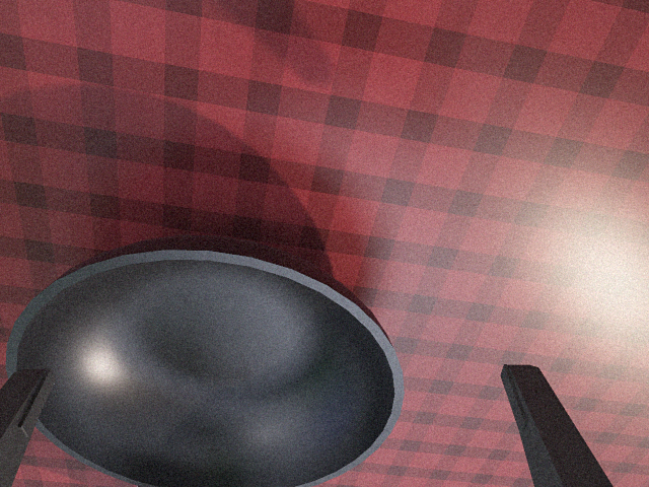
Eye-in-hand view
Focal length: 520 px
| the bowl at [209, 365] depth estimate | 19.5 centimetres |
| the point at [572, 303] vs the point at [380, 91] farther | The point at [572, 303] |
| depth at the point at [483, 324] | 18.9 centimetres |
